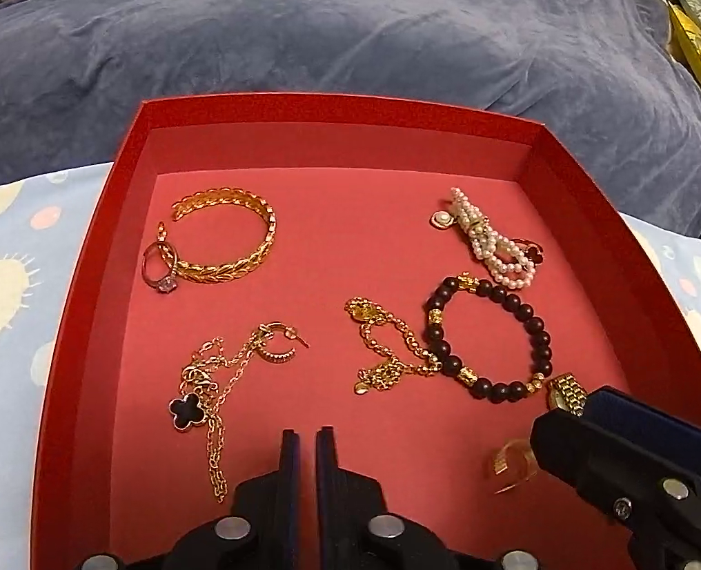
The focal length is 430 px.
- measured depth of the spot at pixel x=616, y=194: 0.748 metres.
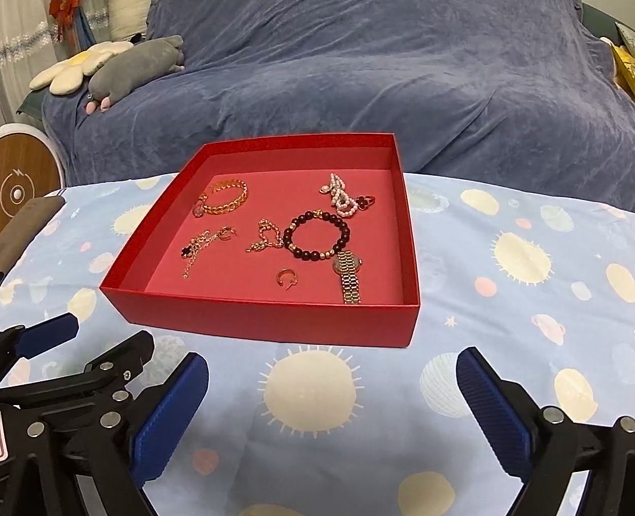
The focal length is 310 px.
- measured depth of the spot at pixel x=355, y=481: 0.148 metres.
